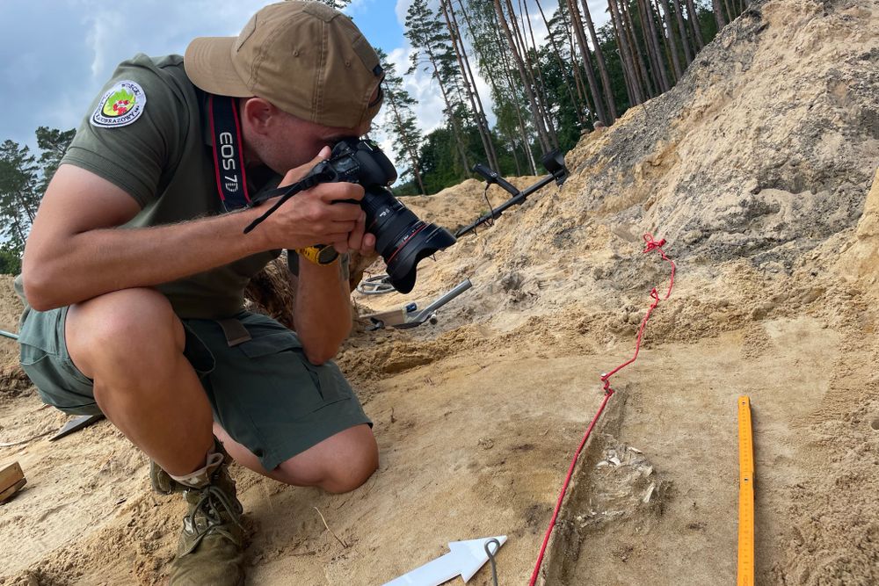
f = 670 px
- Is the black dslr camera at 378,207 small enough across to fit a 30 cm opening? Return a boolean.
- true
